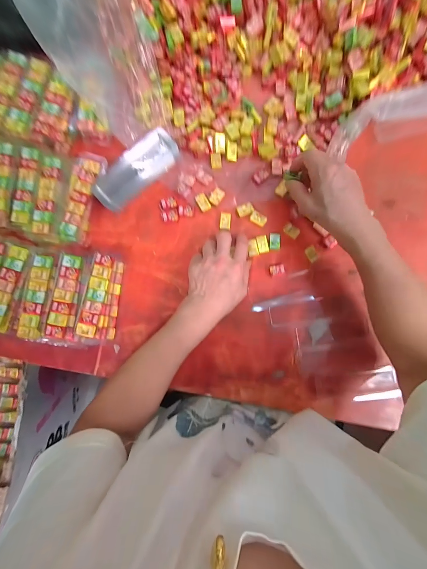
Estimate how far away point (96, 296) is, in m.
0.345
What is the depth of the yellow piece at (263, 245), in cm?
38.4
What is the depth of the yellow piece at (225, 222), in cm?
38.8
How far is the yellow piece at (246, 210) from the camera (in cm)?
39.0
